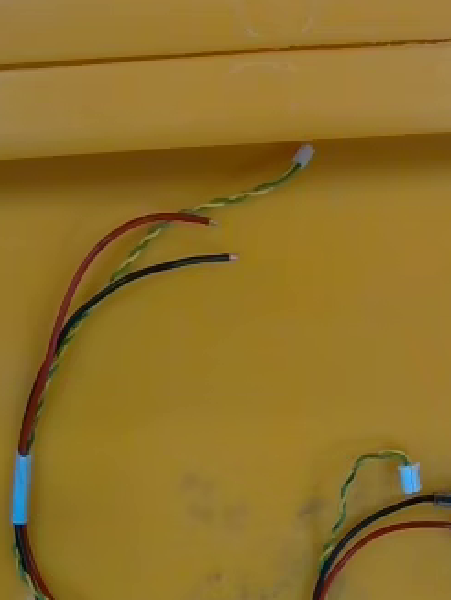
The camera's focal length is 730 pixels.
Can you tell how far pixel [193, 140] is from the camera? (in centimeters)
13.0
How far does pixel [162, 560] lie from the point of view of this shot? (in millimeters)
226
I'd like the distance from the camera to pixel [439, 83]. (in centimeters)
12.6
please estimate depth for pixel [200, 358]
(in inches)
8.2
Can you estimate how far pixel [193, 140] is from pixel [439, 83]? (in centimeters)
4.4
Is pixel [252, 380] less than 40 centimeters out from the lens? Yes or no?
Yes.
